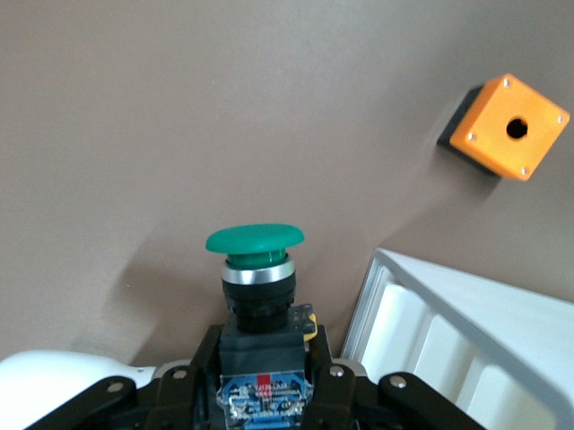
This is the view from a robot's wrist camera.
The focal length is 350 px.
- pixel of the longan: Longan not visible
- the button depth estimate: 13.5 cm
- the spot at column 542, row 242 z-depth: 41.6 cm
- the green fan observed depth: No green fan in this image
